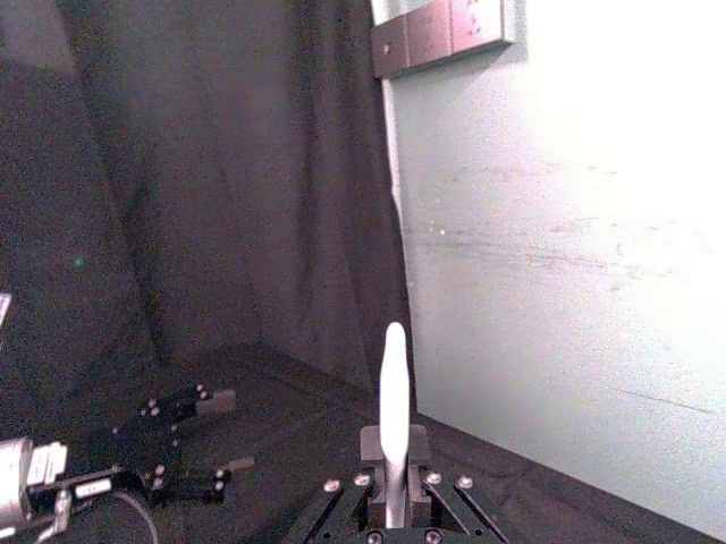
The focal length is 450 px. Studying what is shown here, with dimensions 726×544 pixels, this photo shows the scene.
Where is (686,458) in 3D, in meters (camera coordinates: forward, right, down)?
(0.633, 0.464, 0.266)

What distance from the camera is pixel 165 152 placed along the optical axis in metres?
0.729

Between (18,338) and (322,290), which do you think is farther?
(322,290)

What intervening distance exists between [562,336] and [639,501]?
0.281 meters

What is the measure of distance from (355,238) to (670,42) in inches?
22.40

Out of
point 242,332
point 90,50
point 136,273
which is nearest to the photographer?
point 90,50

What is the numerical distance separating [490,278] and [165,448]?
1.996ft

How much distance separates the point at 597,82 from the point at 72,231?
0.791 meters

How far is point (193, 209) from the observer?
774 millimetres

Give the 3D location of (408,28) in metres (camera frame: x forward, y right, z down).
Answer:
(0.758, 0.080, -0.417)

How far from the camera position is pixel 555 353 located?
74.1 centimetres

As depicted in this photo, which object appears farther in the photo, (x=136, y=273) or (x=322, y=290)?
(x=322, y=290)

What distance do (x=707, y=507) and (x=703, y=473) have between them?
5.3 cm

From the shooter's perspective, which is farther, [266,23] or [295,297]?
[295,297]

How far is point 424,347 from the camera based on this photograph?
0.950 meters

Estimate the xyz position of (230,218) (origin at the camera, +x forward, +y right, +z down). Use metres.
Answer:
(0.812, -0.239, -0.099)

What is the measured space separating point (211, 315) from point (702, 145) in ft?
2.608

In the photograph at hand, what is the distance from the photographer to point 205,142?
76.0 centimetres

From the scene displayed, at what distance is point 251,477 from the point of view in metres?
0.480

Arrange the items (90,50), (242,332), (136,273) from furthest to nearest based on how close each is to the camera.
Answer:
(242,332) → (136,273) → (90,50)

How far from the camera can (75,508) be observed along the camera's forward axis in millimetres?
320

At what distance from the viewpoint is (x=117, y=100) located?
0.677 m

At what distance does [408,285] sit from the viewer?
945 millimetres
